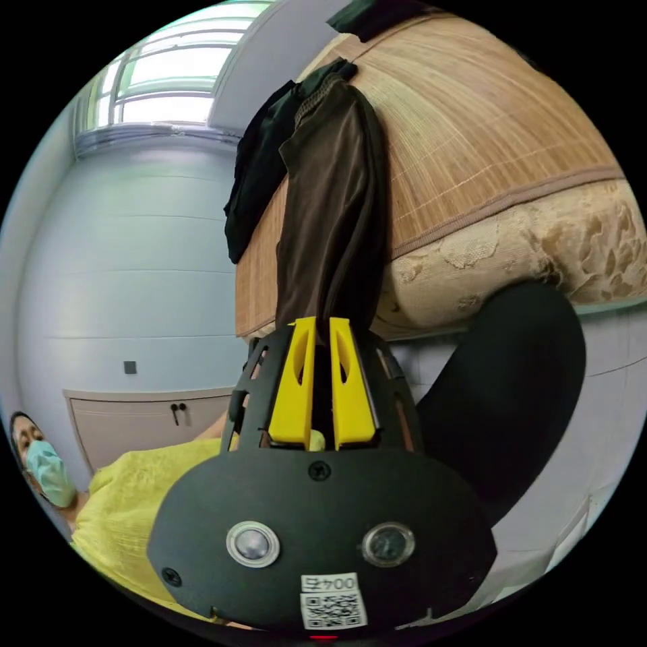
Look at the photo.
[request] So how far away from us is the surface at [407, 278] in this picture?
[reply] 20.7 cm
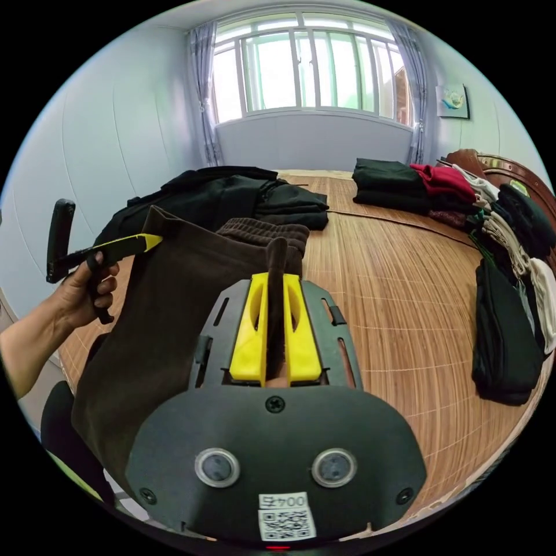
[request] So how far away from us is the surface at [270, 147] in this picture?
[reply] 155.5 cm
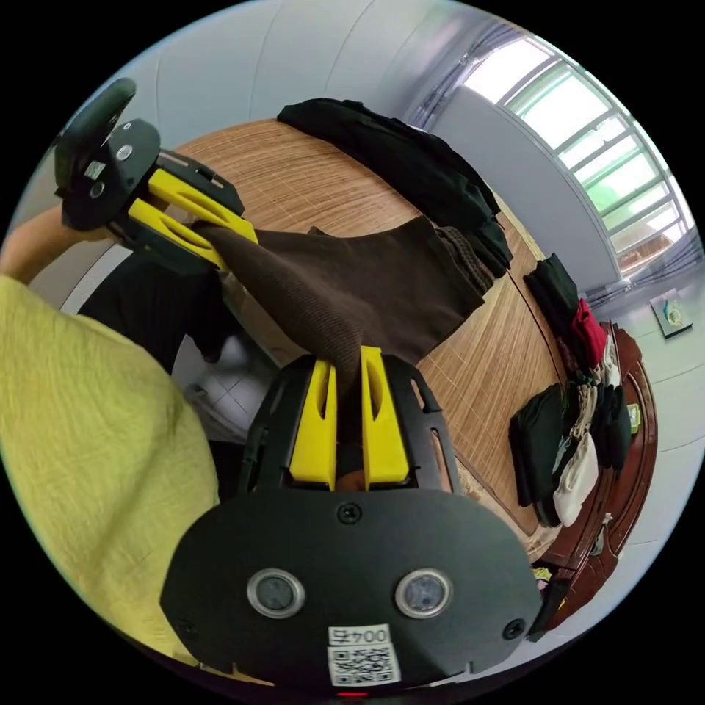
[request] So how far away from us is the surface at [232, 354] in this picture?
[reply] 81.4 cm
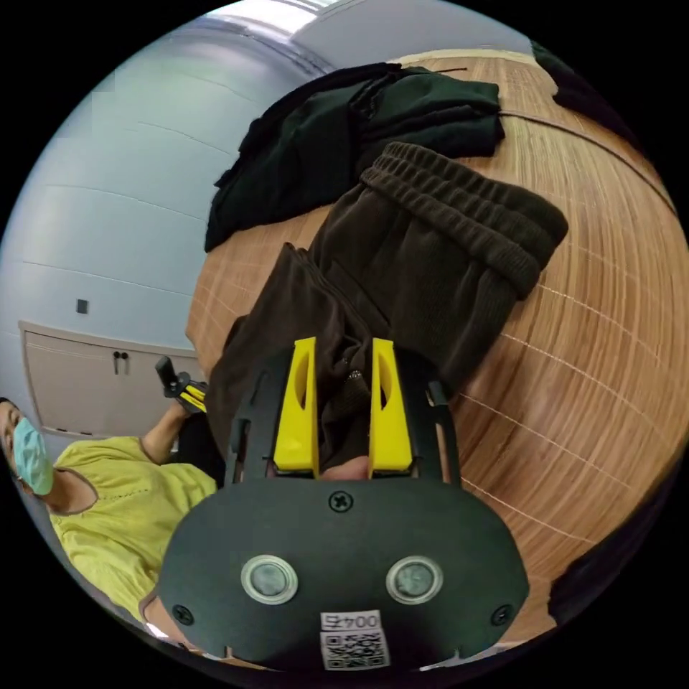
[request] So how far away from us is the surface at [207, 447] in this picture?
[reply] 49.9 cm
